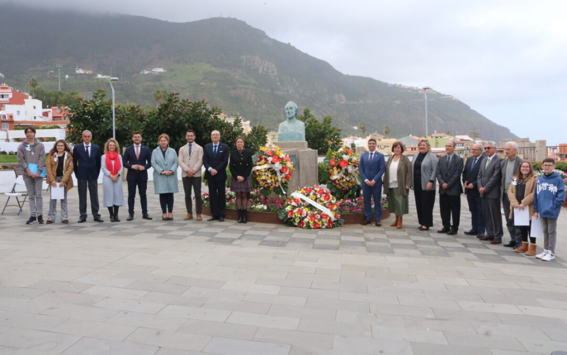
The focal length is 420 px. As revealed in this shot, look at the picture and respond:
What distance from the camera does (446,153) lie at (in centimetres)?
789

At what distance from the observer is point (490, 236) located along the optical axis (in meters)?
7.09

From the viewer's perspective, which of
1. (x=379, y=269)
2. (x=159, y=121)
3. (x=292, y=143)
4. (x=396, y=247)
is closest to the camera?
(x=379, y=269)

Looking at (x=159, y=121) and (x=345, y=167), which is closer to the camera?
(x=345, y=167)

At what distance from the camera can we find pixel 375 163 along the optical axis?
8.05m

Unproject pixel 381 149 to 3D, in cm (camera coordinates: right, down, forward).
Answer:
(1769, -503, 7625)

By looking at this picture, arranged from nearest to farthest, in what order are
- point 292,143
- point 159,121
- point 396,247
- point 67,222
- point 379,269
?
point 379,269 → point 396,247 → point 67,222 → point 292,143 → point 159,121

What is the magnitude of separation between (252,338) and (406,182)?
221 inches

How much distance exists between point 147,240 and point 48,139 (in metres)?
45.7

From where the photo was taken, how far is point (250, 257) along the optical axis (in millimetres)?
5539

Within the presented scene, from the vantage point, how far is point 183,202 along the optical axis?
11.9 meters

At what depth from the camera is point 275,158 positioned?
8492mm

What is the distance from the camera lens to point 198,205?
28.3 feet

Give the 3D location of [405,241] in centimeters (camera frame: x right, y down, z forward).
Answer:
(202, 106, 698)

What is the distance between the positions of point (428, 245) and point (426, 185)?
140cm

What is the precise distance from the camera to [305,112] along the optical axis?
87.5 ft

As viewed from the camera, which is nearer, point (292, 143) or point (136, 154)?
point (136, 154)

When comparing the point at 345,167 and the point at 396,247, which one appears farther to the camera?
the point at 345,167

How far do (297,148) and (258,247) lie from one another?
442 cm

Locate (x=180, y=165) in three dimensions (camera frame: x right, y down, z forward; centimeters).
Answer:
(-210, -24, 861)

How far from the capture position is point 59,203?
38.8 feet

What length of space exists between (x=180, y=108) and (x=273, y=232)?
15055 millimetres

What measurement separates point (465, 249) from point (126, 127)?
2017 centimetres
